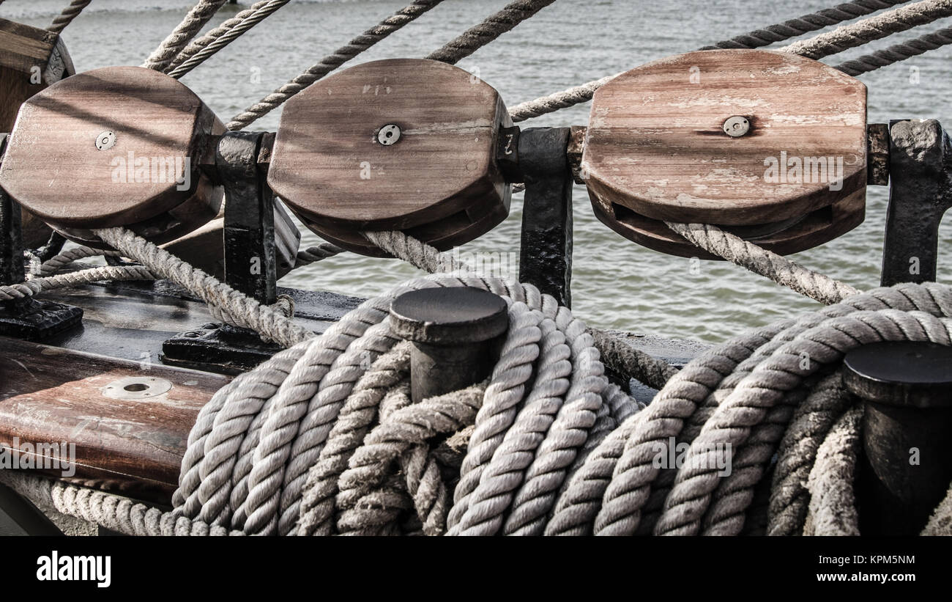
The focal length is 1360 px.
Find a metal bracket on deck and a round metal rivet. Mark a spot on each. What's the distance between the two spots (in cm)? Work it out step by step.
Metal bracket on deck: at (240, 255), depth ≈ 133.9 cm
Round metal rivet: at (136, 388), depth ≈ 117.6 cm
Offset in the image plane ≈ 13.4 cm
Depth offset = 133.9 − 117.6 = 16.3 cm
Straight-line distance = √(offset in the image plane² + depth offset²) = √(13.4² + 16.3²) = 21.1 cm
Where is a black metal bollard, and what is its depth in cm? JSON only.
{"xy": [448, 336], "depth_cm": 92.5}
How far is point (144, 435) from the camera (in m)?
1.093
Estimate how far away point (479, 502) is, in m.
0.918
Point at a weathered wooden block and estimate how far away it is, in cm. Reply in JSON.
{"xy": [732, 169], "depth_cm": 113.7}
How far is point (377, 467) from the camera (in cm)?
95.3
